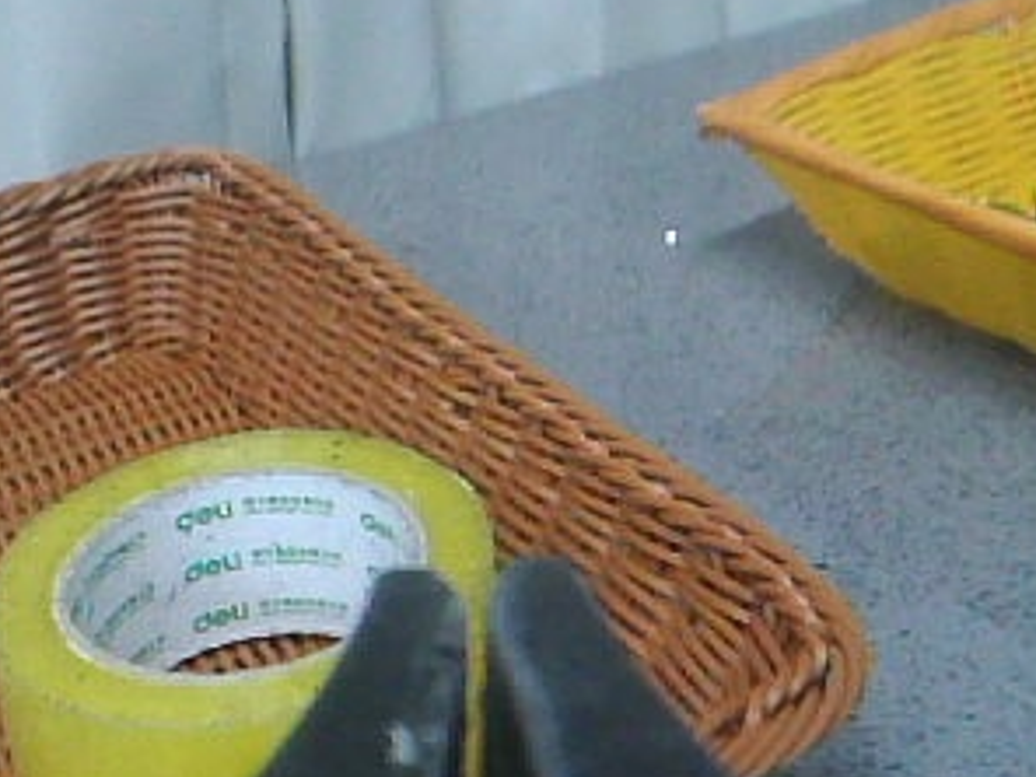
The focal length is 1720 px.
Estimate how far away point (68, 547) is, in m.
0.38
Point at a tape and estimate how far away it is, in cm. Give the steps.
Pixel: (215, 544)
Endpoints: (12, 755), (451, 473)
Apparent size = √((451 - 12)² + (755 - 473)²) = 522 px
Real size ≈ 11.2 cm
Distance from the camera = focal length · real size / apparent size = 1720 · 11.2 / 522 = 36.9 cm
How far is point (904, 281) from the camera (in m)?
0.56
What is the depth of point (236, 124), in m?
0.71
